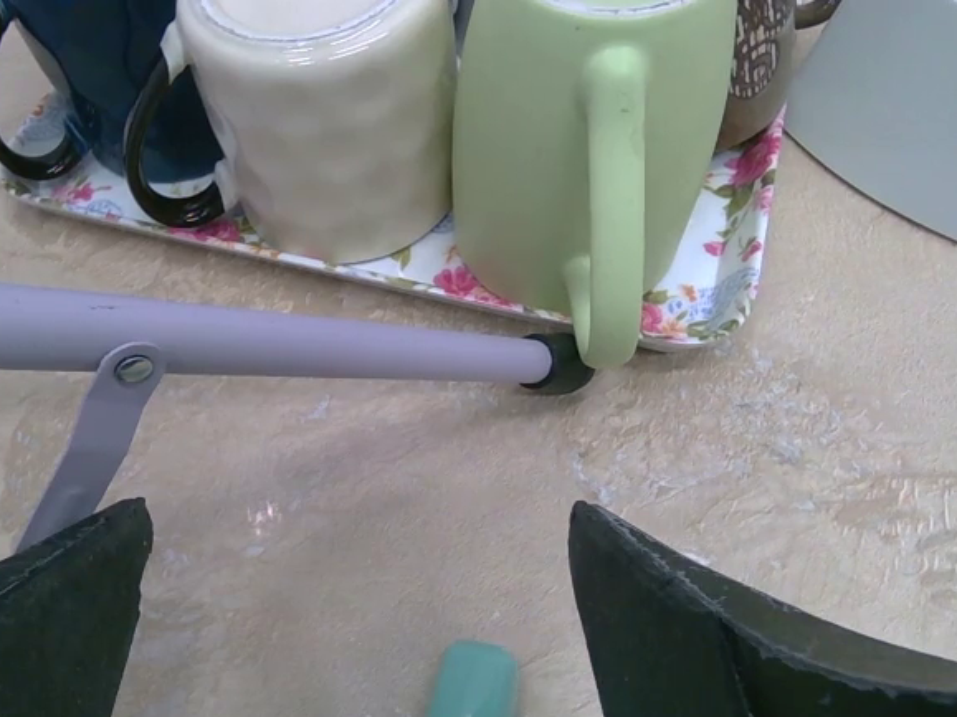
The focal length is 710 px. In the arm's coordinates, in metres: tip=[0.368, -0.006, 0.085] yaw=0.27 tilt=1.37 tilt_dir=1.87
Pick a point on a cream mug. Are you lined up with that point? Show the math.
Cream mug: pixel (331, 131)
Going straight down, the gripper lands at: (397, 604)
Offset right in the image ≈ -0.011 m
Offset up in the image ≈ 0.121 m
Image right, in the arm's axes = (cos(yaw), sin(yaw)) = (cos(0.27), sin(0.27)) = (0.964, 0.267)
Image up, in the arm's axes = (-sin(yaw), cos(yaw)) = (-0.267, 0.964)
Move = offset right × image right + offset up × image up = -0.011 × (0.964, 0.267) + 0.121 × (-0.267, 0.964) = (-0.043, 0.114) m
Goal = tip + move = (0.368, -0.006) + (-0.043, 0.114) = (0.325, 0.108) m
Distance to move = √((-0.043)² + 0.114²) = 0.122 m
Lined up (within 0.02 m)? 0.122 ≥ 0.02, so no
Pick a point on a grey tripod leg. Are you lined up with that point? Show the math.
Grey tripod leg: pixel (98, 331)
Going straight down, the gripper lands at: (397, 604)
Offset right in the image ≈ -0.032 m
Offset up in the image ≈ 0.012 m
Image right, in the arm's axes = (cos(yaw), sin(yaw)) = (cos(0.27), sin(0.27)) = (0.964, 0.267)
Image up, in the arm's axes = (-sin(yaw), cos(yaw)) = (-0.267, 0.964)
Move = offset right × image right + offset up × image up = -0.032 × (0.964, 0.267) + 0.012 × (-0.267, 0.964) = (-0.034, 0.003) m
Goal = tip + move = (0.368, -0.006) + (-0.034, 0.003) = (0.334, -0.003) m
Distance to move = √((-0.034)² + 0.003²) = 0.034 m
Lined up (within 0.02 m)? 0.034 ≥ 0.02, so no
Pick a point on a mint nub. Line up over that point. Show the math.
Mint nub: pixel (463, 714)
Going straight down, the gripper lands at: (397, 604)
Offset right in the image ≈ 0.018 m
Offset up in the image ≈ -0.032 m
Image right, in the arm's axes = (cos(yaw), sin(yaw)) = (cos(0.27), sin(0.27)) = (0.964, 0.267)
Image up, in the arm's axes = (-sin(yaw), cos(yaw)) = (-0.267, 0.964)
Move = offset right × image right + offset up × image up = 0.018 × (0.964, 0.267) + (-0.032) × (-0.267, 0.964) = (0.026, -0.026) m
Goal = tip + move = (0.368, -0.006) + (0.026, -0.026) = (0.394, -0.032) m
Distance to move = √(0.026² + (-0.026)²) = 0.037 m
Lined up to begin with (within 0.02 m)? 0.037 ≥ 0.02, so no
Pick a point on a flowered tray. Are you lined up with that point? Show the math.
Flowered tray: pixel (718, 283)
Going straight down, the gripper lands at: (397, 604)
Offset right in the image ≈ 0.112 m
Offset up in the image ≈ 0.104 m
Image right, in the arm's axes = (cos(yaw), sin(yaw)) = (cos(0.27), sin(0.27)) = (0.964, 0.267)
Image up, in the arm's axes = (-sin(yaw), cos(yaw)) = (-0.267, 0.964)
Move = offset right × image right + offset up × image up = 0.112 × (0.964, 0.267) + 0.104 × (-0.267, 0.964) = (0.080, 0.130) m
Goal = tip + move = (0.368, -0.006) + (0.080, 0.130) = (0.448, 0.124) m
Distance to move = √(0.080² + 0.130²) = 0.153 m
Lined up (within 0.02 m)? 0.153 ≥ 0.02, so no
